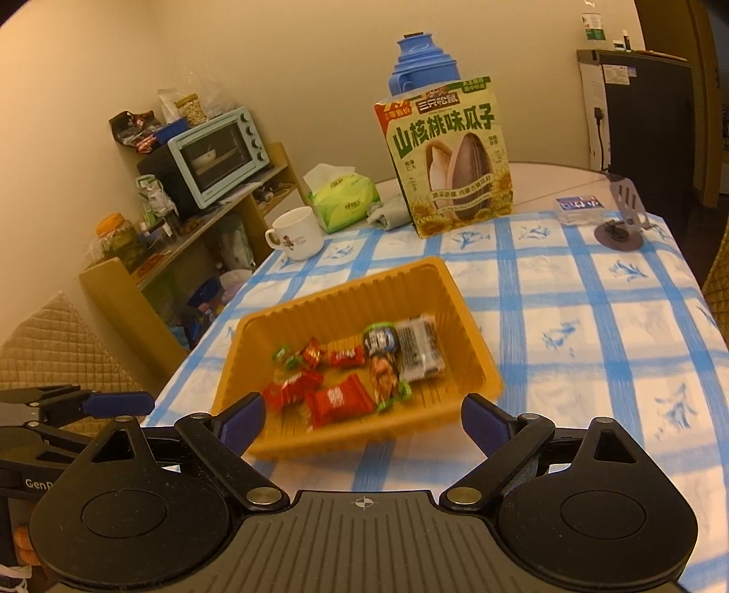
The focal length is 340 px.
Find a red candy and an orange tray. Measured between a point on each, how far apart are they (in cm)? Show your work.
Red candy: at (347, 400), depth: about 33.5 cm
Orange tray: at (335, 315), depth: about 42.7 cm
Offset in the image plane: about 8.6 cm
Depth offset = 42.7 - 33.5 = 9.2 cm
Total distance = sqrt(offset in the image plane^2 + depth offset^2) = sqrt(8.6^2 + 9.2^2) = 12.6 cm
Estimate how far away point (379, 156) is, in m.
1.240
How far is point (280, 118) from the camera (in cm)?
123.0
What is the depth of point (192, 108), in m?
0.995
